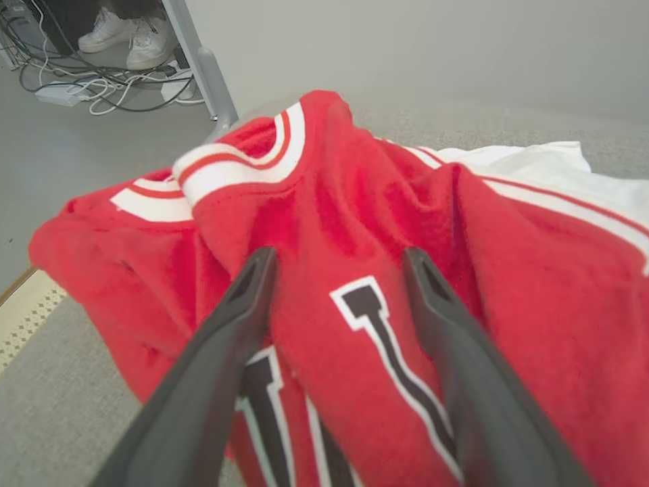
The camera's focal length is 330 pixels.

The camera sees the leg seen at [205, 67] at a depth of 702mm.
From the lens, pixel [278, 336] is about 86mm away.
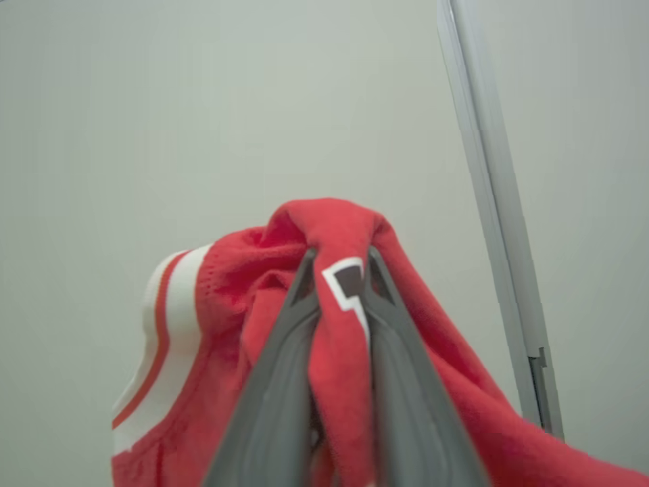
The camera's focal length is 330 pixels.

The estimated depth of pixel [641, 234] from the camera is 487mm.
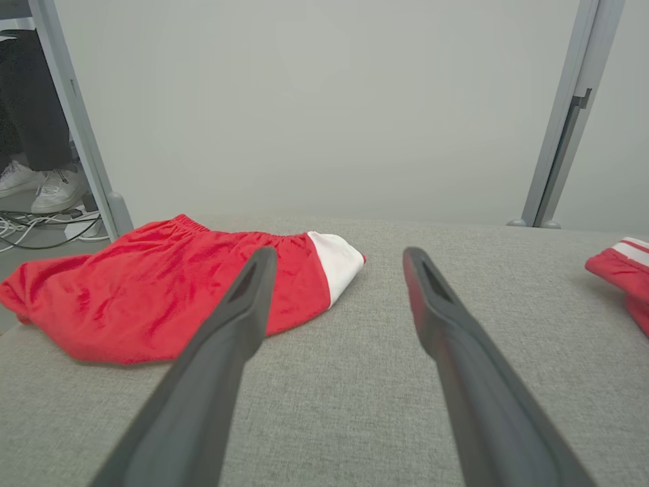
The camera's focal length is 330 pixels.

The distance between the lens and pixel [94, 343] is 238mm.
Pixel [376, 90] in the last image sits 600mm from the camera.
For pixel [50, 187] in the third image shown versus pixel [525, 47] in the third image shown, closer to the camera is pixel [525, 47] in the third image shown.
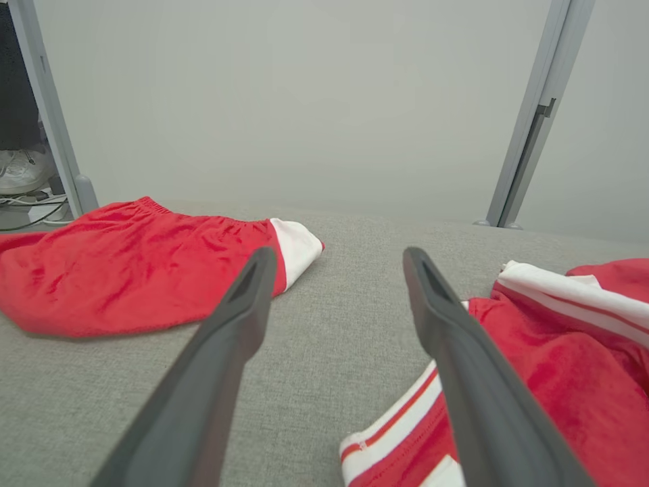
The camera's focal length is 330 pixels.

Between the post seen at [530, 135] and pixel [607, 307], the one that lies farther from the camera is the post seen at [530, 135].
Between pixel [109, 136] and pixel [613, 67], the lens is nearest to pixel [613, 67].
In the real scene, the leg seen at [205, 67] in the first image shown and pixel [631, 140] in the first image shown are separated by 740mm, point to point.
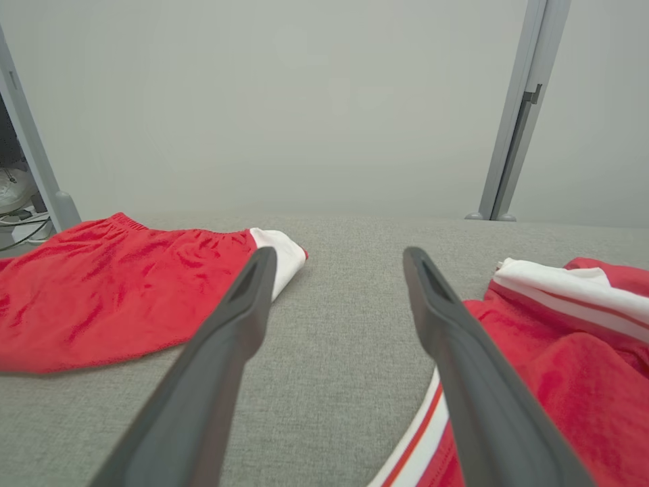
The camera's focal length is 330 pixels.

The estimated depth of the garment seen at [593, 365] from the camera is 171mm.
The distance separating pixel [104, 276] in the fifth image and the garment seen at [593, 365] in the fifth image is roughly 344mm.
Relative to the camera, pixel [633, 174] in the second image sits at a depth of 485mm.
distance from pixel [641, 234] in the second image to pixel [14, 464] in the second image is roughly 1095mm
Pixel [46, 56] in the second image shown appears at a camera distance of 541mm.
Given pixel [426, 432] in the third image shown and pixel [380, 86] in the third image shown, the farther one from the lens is pixel [380, 86] in the third image shown.
